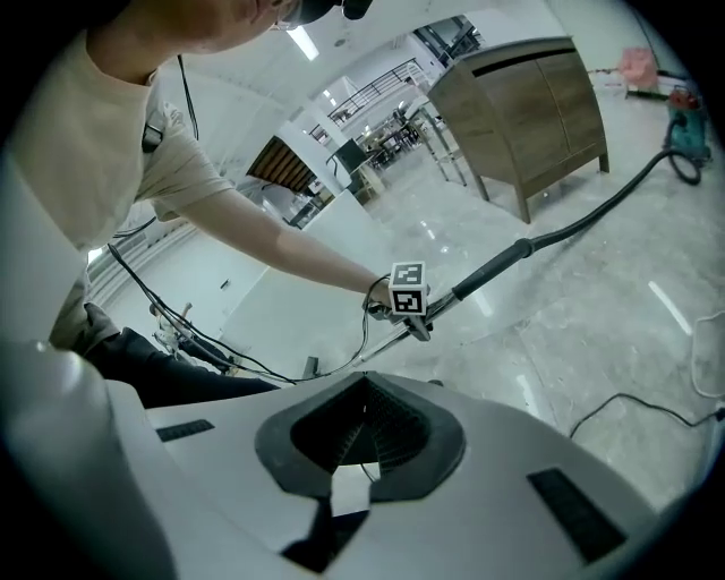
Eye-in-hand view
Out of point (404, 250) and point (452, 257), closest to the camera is point (452, 257).
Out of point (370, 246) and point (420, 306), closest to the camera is point (420, 306).
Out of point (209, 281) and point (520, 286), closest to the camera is point (520, 286).
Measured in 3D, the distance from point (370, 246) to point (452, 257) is 48.2 centimetres.
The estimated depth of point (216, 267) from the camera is 321.4 centimetres.
